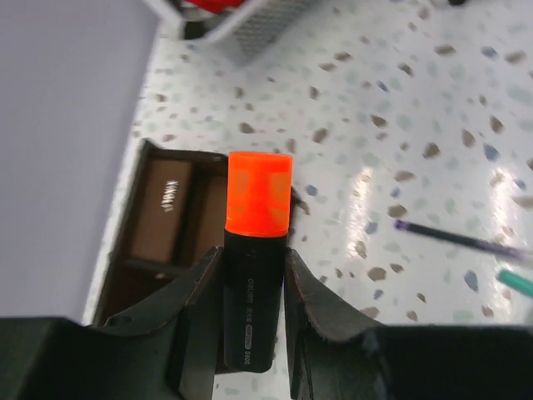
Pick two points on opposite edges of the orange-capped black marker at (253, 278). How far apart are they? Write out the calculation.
Actual size ≈ 9.6 cm
Edge pixels: (248, 371), (261, 153)
Size in pixels = √((261 - 248)² + (371 - 153)²) = 218 px
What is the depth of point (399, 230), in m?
0.35
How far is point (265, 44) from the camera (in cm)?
45.5
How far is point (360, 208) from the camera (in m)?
0.37
